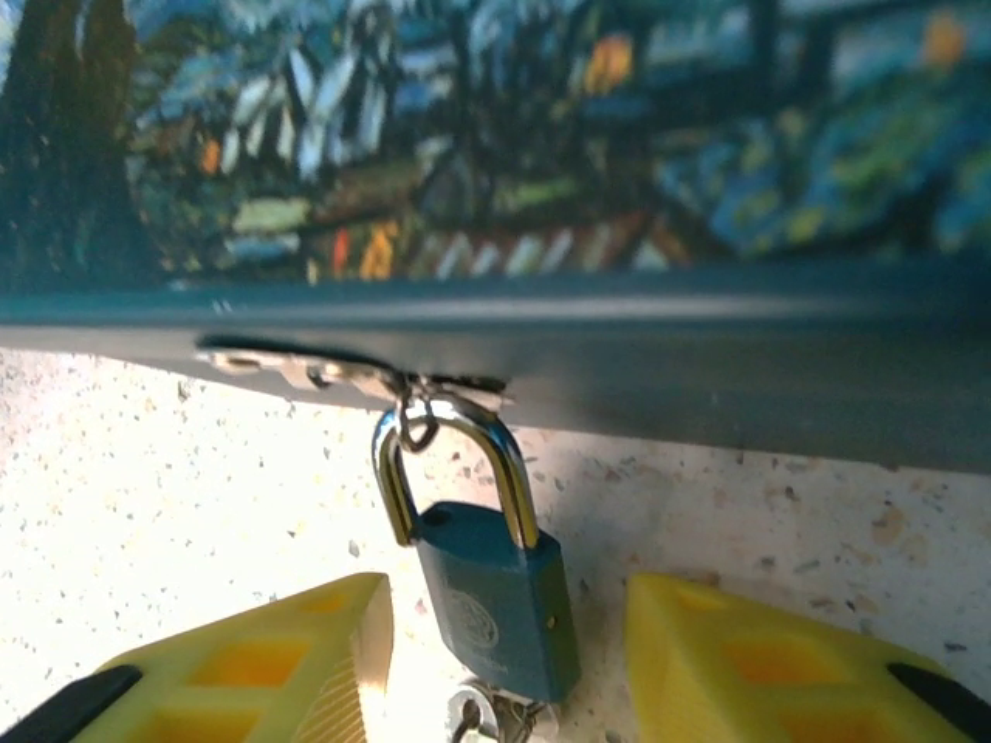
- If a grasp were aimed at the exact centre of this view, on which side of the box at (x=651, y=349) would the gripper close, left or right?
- left
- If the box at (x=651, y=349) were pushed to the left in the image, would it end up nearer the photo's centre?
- yes
